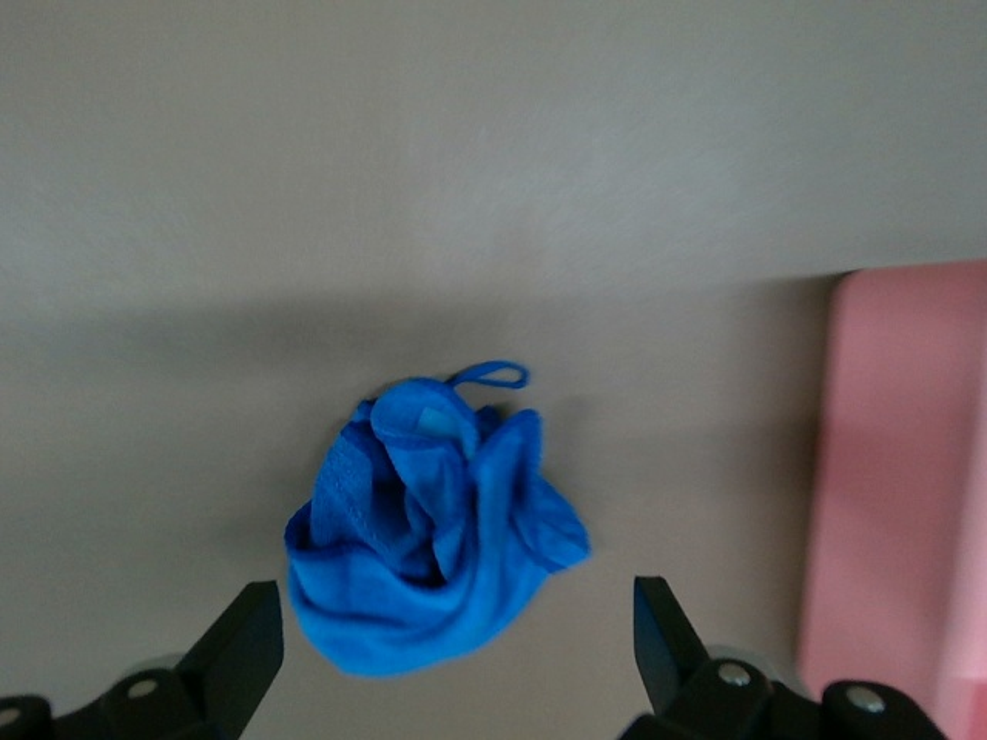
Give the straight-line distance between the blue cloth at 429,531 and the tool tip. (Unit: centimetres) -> 9.1 centimetres.
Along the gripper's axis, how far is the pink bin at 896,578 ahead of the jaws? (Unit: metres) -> 0.066 metres.
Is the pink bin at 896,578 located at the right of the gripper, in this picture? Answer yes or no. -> Yes.
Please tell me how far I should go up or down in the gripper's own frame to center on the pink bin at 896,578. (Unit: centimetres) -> Down: 3.0 centimetres.
